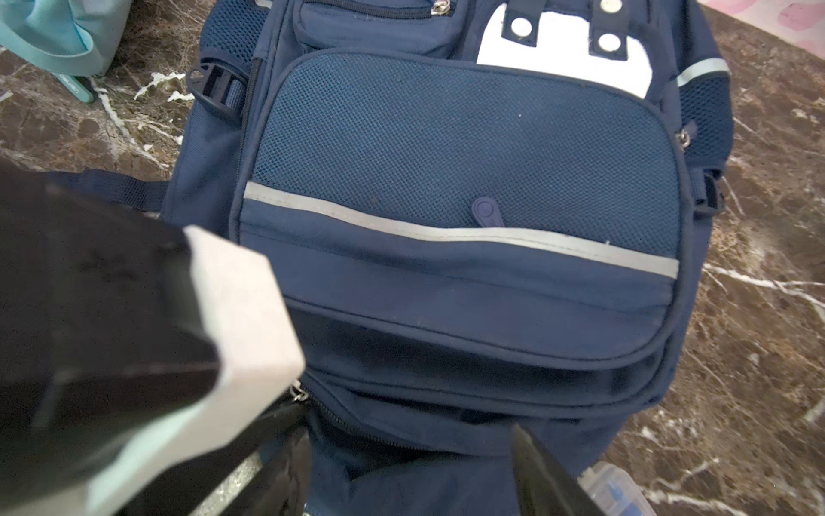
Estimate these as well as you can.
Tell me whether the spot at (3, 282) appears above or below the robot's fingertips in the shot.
In the shot, the spot at (3, 282) is above the robot's fingertips.
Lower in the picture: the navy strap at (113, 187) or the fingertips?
In the picture, the fingertips appear lower than the navy strap at (113, 187).
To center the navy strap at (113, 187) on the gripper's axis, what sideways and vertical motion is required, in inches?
It's 8.5 inches left and 1.4 inches up in the gripper's frame.
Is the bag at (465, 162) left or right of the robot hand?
right
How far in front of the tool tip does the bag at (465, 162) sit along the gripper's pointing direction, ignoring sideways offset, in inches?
It's 4.1 inches.
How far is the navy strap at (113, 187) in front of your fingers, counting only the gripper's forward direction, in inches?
It's 6.0 inches.
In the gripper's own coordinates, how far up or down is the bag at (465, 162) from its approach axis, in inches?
The up/down offset of the bag at (465, 162) from the tool axis, in the gripper's frame, is 2.4 inches up.
